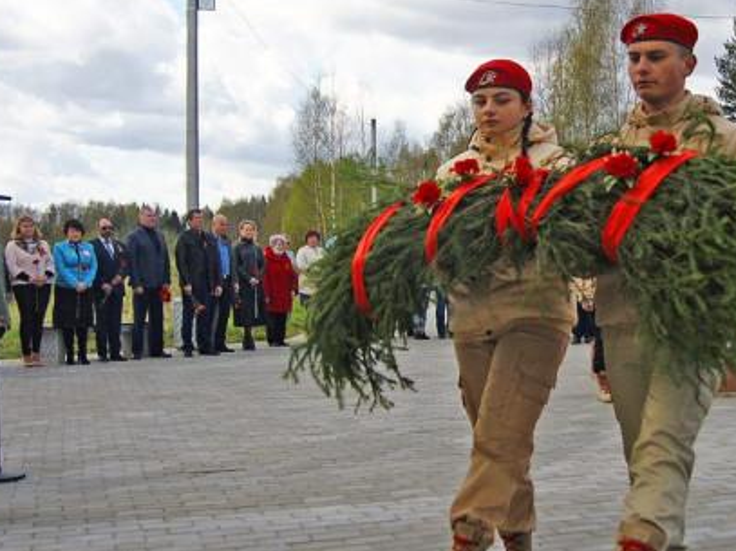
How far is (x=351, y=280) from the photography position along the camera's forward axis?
4575 mm

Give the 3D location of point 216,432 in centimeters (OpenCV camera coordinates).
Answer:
(-123, 129, 951)

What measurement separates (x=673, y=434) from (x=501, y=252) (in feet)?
3.04

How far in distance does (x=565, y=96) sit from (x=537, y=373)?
4238 centimetres

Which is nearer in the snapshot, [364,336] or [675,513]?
[675,513]

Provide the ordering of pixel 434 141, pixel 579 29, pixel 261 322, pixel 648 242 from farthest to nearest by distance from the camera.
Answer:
pixel 434 141 > pixel 579 29 > pixel 261 322 > pixel 648 242

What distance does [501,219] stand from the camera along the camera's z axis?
13.6 ft

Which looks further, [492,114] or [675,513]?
[492,114]

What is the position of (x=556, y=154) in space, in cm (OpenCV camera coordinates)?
(74, -48, 441)

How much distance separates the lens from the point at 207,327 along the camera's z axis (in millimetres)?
18155

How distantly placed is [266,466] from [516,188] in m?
4.19

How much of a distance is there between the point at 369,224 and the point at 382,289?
0.39 m

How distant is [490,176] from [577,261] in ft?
2.05

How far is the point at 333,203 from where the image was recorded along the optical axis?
5.67m

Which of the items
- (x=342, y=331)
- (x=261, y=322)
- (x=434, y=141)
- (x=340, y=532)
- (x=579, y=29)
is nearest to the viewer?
(x=342, y=331)

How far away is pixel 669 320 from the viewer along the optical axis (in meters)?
3.64

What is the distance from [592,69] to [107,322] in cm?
3119

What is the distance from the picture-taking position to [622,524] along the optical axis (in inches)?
150

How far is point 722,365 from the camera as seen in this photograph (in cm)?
367

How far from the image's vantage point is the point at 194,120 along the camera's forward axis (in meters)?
19.3

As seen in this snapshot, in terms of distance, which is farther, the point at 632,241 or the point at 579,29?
the point at 579,29

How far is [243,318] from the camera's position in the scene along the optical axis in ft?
64.1

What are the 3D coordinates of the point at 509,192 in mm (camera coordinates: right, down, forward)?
(530, -313, 4206)
